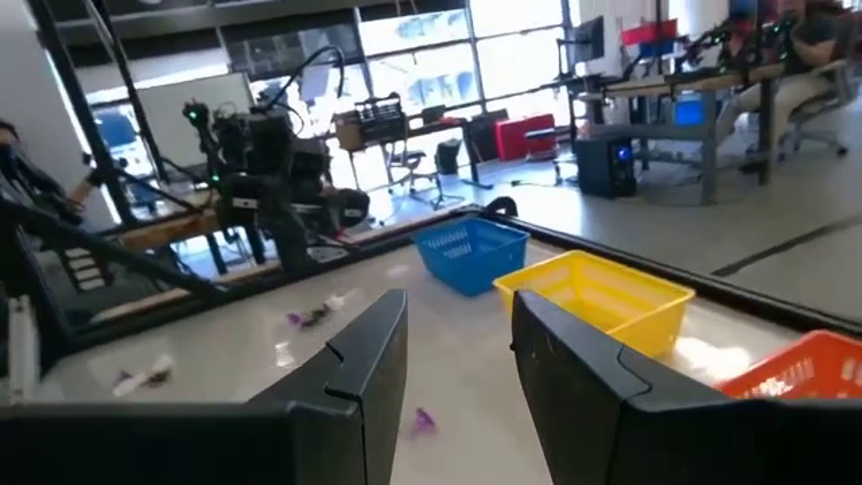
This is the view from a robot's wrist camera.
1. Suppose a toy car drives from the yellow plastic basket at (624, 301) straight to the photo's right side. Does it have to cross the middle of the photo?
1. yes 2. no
2. no
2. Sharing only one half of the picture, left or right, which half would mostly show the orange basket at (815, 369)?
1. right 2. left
1. right
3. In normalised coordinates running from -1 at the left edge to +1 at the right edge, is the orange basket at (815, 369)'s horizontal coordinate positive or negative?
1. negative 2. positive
2. positive
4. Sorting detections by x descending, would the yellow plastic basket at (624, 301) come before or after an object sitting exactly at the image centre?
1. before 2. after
1. before
